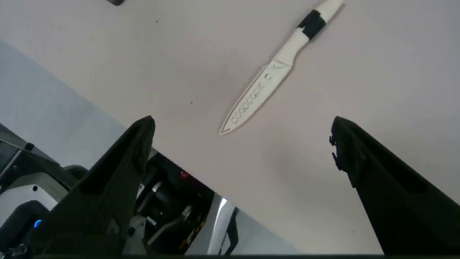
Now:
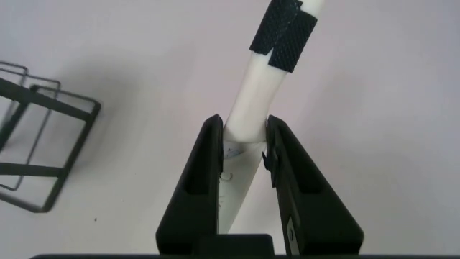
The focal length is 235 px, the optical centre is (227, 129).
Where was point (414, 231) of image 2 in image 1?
[434, 92]
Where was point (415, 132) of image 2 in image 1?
out of view
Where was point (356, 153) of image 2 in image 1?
[414, 15]
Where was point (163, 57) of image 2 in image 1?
out of view
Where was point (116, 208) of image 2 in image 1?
[179, 13]
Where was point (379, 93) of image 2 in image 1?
out of view
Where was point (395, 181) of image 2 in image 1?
[440, 49]
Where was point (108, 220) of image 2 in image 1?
[170, 21]
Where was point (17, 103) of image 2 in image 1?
out of view
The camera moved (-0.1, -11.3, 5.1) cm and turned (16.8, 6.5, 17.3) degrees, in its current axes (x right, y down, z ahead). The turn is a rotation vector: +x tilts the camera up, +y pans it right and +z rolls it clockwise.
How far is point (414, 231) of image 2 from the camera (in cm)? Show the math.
Match in image 1: (434, 92)
Lens distortion: too large to triangulate
Estimated depth ≈ 20.9 cm
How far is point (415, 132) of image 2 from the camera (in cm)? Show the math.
Match in image 1: out of view, so can't triangulate
Estimated depth ≈ 23.5 cm
